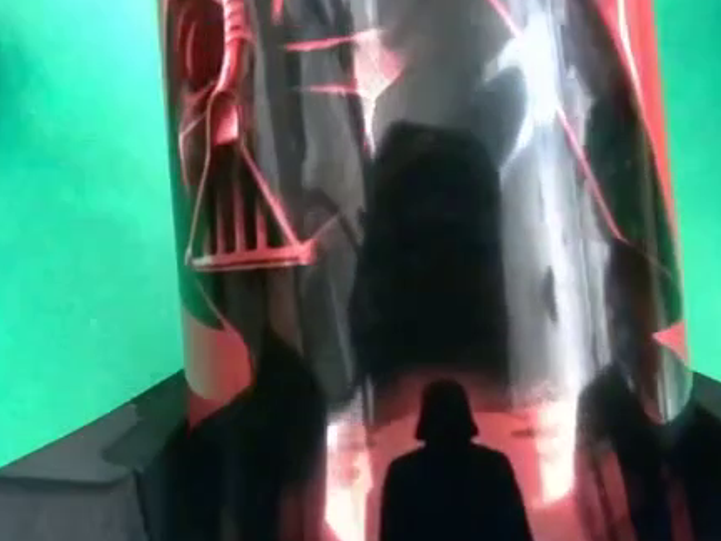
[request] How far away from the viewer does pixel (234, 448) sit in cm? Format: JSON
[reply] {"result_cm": 6.9}
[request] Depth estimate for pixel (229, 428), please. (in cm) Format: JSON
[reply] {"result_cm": 6.9}
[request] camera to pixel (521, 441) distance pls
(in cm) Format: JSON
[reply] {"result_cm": 6.3}
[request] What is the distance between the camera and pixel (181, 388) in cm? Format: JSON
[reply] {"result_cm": 7.9}
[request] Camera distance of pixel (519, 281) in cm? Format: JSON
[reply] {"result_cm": 6.4}
